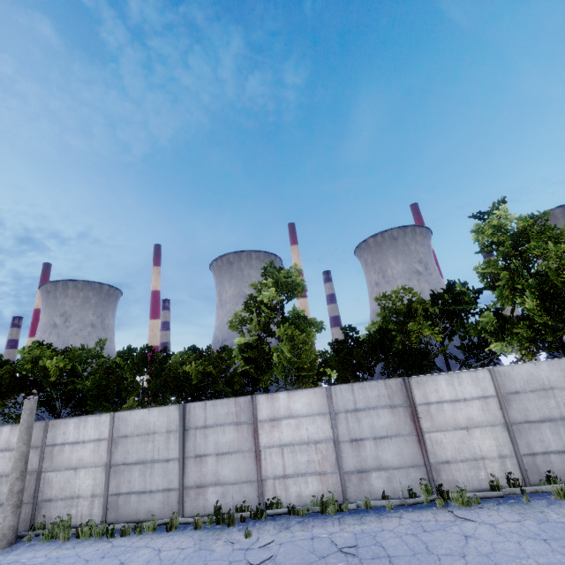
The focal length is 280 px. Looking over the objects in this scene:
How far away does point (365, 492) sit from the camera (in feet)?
31.3

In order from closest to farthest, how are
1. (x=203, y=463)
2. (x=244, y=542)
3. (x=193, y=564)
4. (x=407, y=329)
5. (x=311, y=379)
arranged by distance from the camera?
(x=193, y=564)
(x=244, y=542)
(x=203, y=463)
(x=311, y=379)
(x=407, y=329)

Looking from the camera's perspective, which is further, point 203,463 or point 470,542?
point 203,463

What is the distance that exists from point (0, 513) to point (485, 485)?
1751 cm

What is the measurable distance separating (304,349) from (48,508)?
1129 cm

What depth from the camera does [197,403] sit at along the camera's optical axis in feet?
37.1

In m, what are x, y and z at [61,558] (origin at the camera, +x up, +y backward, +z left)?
(-8.09, -8.29, 6.49)

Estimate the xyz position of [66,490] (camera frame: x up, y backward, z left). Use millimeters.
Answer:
(-7865, -10688, 8166)

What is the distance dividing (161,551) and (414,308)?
1712cm

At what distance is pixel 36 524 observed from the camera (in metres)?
10.4

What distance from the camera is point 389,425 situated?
10102mm

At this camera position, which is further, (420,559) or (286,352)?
(286,352)

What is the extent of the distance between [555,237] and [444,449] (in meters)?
10.8

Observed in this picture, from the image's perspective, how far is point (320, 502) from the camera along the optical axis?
9047 millimetres

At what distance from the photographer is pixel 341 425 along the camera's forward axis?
1028 centimetres

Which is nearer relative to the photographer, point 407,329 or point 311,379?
point 311,379

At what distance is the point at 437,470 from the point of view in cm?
947

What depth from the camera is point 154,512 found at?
10.1 m

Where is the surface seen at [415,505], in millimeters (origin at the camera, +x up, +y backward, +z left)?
(-6978, -8844, -4159)

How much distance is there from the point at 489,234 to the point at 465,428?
32.9 feet

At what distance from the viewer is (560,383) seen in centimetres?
978

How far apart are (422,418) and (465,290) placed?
10.8 metres

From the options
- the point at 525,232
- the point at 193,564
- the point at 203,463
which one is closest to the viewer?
the point at 193,564
